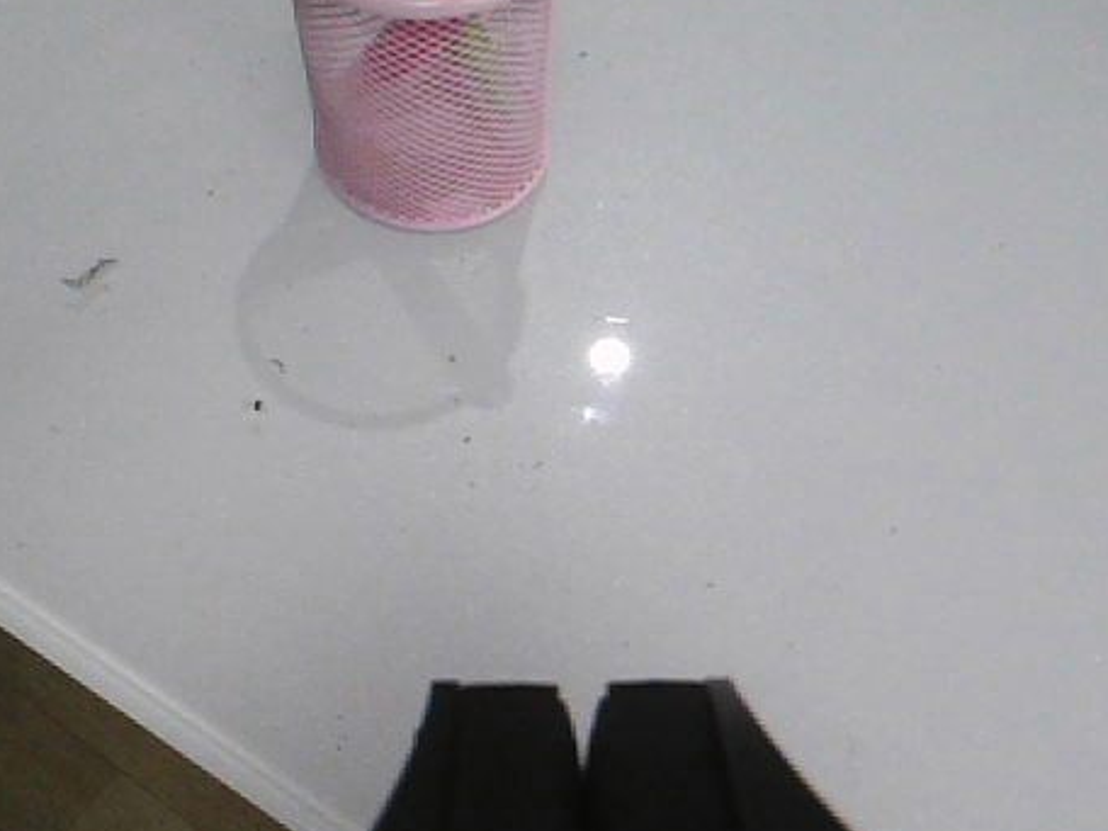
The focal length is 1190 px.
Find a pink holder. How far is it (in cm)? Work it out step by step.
Location: (428, 83)
Endpoints: (305, 58), (545, 72)
Apparent size = √((545 − 305)² + (72 − 58)²) = 240 px
Physical size ≈ 7.3 cm
Distance from the camera = focal length × physical size ÷ apparent size = 1190 × 7.3 ÷ 240 = 36.2 cm
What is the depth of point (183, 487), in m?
0.35
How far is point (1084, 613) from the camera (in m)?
0.35
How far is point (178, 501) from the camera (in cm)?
35.3
